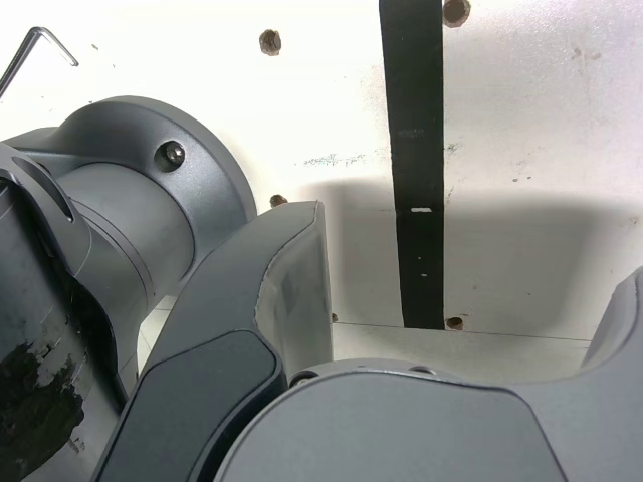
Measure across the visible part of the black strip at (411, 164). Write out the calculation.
True size ≈ 2.0 cm
Edges: (391, 165), (443, 164)
Size in pixels = √((443 - 391)² + (165 - 164)²) = 52 px
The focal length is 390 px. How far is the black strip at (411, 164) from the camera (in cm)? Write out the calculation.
Depth = focal length × true size / size in pixels = 390 × 2.0 / 52 = 15.0 cm
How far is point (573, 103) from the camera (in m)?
0.13
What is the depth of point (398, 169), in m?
0.16
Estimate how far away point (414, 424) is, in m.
0.05
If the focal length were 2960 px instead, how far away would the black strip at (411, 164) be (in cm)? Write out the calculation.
Depth = focal length × true size / size in pixels = 2960 × 2.0 / 52 = 113.8 cm
